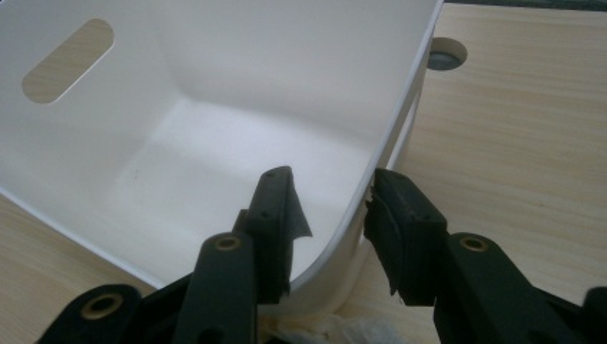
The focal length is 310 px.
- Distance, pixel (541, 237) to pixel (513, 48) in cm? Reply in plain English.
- The segment joining pixel (541, 237) and pixel (513, 48) has a length of 19.1 centimetres.
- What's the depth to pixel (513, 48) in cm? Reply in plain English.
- Pixel (513, 48) lies at roughly 29.9 centimetres from the camera.
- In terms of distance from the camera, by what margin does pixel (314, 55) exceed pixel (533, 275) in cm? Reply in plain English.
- The distance from the camera to pixel (314, 55) exceeds that to pixel (533, 275) by 4.3 centimetres.
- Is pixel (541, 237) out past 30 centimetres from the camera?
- no
